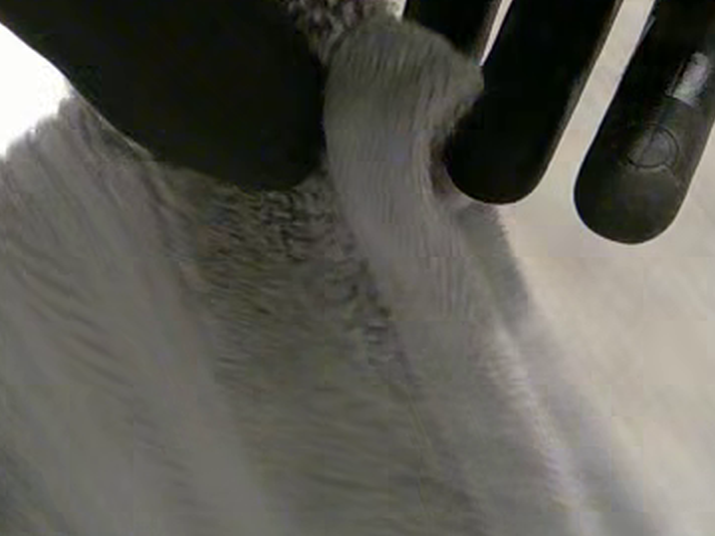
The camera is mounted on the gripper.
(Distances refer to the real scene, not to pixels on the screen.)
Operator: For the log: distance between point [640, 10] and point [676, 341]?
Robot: Around 23.4cm
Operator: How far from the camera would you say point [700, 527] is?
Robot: Around 57.5cm
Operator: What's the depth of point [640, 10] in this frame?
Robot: Around 52.3cm
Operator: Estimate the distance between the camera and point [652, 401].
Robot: Around 57.1cm
